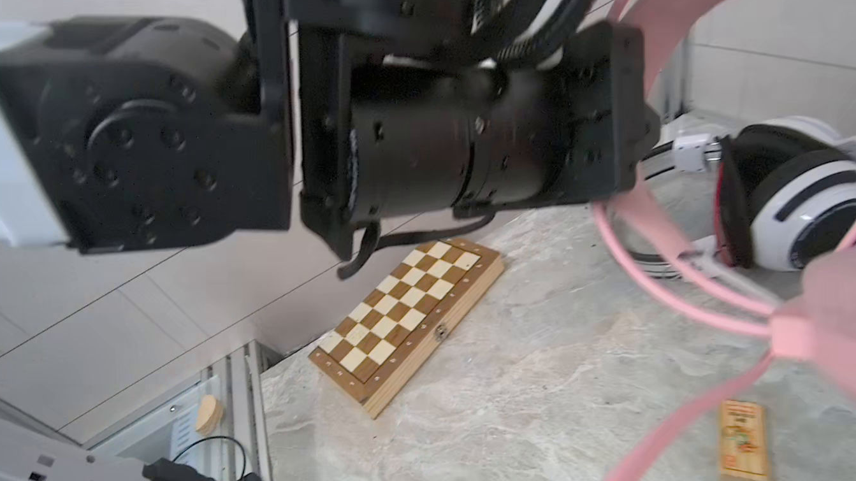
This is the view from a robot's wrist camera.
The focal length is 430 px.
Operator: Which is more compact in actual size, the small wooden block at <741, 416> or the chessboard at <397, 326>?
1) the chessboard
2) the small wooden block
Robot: 2) the small wooden block
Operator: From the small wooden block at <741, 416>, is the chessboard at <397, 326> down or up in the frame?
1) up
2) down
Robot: 1) up
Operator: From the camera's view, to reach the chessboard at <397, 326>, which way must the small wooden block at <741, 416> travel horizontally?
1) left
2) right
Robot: 1) left
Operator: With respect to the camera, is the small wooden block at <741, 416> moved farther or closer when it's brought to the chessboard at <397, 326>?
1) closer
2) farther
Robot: 2) farther
